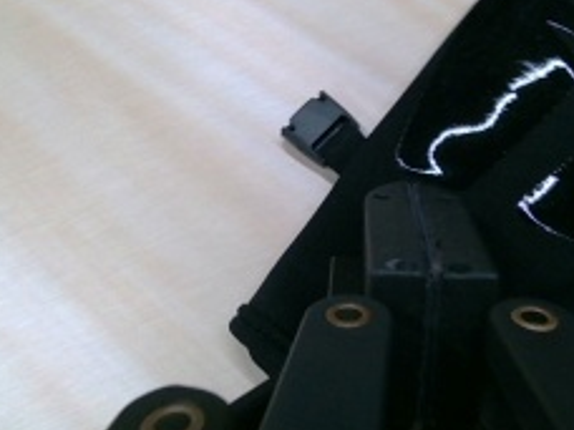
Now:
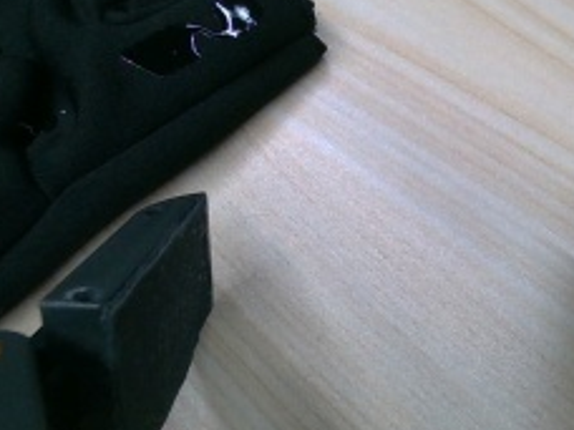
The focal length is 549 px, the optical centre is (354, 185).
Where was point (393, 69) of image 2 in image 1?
[249, 16]
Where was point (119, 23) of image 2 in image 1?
moved
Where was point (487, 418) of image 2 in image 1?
hidden
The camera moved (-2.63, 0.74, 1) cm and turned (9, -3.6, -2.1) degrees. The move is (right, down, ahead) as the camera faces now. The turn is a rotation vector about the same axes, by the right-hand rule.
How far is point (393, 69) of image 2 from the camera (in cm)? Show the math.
Match in image 1: (249, 16)
Lens distortion: small
Corrected for the turn = (249, 16) rotated by (-9, 3.6, 2.1) degrees = (292, 105)
Parallax in x = 292 - 393 = -101 px
Pixels from centre = 292 - 354 = -62 px
Depth = (focal length × move right - pixels from centre × move ahead) / parallax = (549 × (-2.63) - (-62) × 1) / (-101) = (-1443.87 - (-62)) / (-101) = -1381.87 / (-101) = 13.7 cm
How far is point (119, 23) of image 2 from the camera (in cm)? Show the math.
Match in image 1: it moved, so can't triangulate
Estimated depth ≈ 11.8 cm
